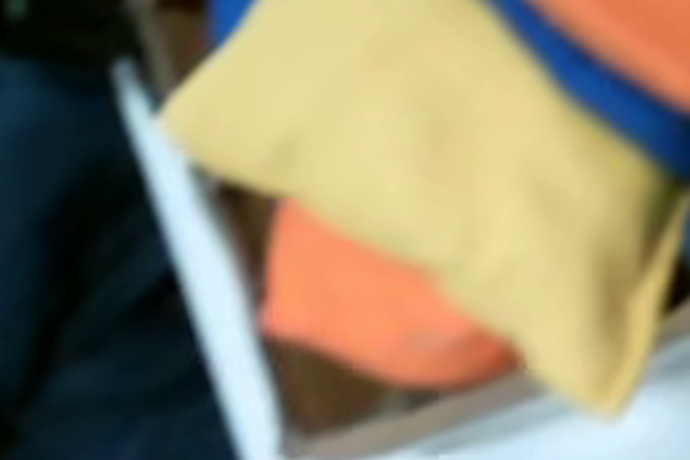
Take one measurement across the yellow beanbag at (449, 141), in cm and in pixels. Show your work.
True size: about 7.9 cm
Endpoints: (253, 11), (669, 288)
Size in the image = sqrt((669 - 253)^2 + (288 - 11)^2) = 500 px
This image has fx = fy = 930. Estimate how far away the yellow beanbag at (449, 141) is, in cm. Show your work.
Depth = focal length * true size / size in the image = 930 * 7.9 / 500 = 14.7 cm
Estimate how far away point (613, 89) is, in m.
0.13
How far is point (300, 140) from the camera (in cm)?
15.0
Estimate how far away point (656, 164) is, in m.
0.13
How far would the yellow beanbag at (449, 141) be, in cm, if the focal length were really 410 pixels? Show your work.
Depth = focal length * true size / size in the image = 410 * 7.9 / 500 = 6.5 cm
